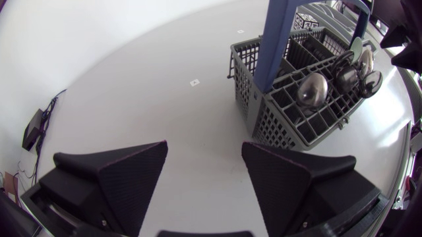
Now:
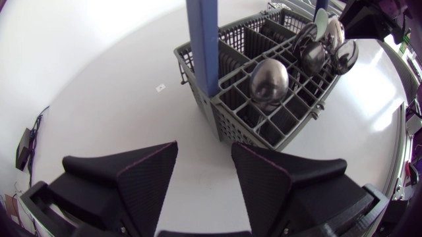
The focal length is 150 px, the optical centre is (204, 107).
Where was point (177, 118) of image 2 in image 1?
[212, 113]
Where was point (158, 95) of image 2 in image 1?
[192, 89]
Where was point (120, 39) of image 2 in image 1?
[150, 30]
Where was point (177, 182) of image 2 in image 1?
[209, 174]
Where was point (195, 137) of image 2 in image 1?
[229, 132]
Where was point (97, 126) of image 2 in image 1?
[123, 112]
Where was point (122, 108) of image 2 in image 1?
[154, 98]
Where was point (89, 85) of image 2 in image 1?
[115, 71]
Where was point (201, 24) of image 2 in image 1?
[279, 33]
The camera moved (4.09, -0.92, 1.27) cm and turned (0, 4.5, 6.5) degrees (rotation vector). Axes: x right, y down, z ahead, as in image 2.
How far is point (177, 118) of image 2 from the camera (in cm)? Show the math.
Match in image 1: (212, 113)
Lens distortion: small
Without the rotation = (212, 113) rotated by (0, -4.5, -6.5) degrees = (201, 113)
Disparity in x = 201 - 177 = 24 px
Pixels from centre = 201 - 204 = -3 px
Depth = (focal length * move right - pixels from centre * move ahead) / disparity = (150 * 4.09 - (-3) * 1.27) / 24 = (613.5 - (-3.81)) / 24 = 617.31 / 24 = 25.7 cm
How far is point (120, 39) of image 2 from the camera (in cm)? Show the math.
Match in image 1: (150, 30)
Lens distortion: too large to triangulate
Depth ≈ 48.8 cm
